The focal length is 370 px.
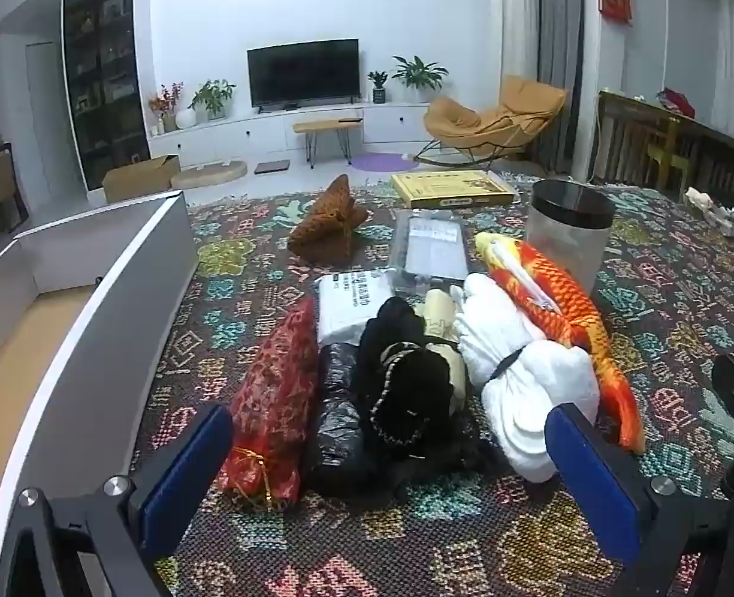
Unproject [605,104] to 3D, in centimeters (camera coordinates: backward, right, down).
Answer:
(-186.0, 158.7, -131.7)

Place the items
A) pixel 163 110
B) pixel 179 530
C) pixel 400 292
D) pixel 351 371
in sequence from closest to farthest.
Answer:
pixel 179 530 < pixel 351 371 < pixel 400 292 < pixel 163 110

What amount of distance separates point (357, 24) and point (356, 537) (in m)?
3.051

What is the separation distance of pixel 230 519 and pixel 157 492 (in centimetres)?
16.1

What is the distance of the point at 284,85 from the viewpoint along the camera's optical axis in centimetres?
250.5

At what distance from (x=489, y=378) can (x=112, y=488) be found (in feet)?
0.717

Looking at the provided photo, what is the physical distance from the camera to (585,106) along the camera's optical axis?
202.3 centimetres

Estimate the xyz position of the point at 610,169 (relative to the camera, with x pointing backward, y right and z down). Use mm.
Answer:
(-1990, 1631, -877)

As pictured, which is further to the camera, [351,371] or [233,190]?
[233,190]

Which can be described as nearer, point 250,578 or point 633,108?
point 250,578

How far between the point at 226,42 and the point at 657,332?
10.446 feet

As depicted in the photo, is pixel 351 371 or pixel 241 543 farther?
pixel 351 371

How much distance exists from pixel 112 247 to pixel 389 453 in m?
0.426

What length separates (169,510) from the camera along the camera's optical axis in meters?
0.069

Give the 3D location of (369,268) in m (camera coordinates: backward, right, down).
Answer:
(-0.424, 0.003, -0.034)

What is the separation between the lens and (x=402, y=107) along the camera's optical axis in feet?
8.443

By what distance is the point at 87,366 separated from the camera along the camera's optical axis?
191mm

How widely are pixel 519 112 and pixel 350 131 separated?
122.4 centimetres

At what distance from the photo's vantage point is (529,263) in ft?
0.848

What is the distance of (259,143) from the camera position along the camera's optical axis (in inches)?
102.96

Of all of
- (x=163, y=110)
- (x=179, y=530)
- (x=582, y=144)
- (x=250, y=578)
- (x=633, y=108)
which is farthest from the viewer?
(x=163, y=110)

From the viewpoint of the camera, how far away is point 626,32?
1.598 metres

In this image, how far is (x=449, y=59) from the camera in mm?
2435
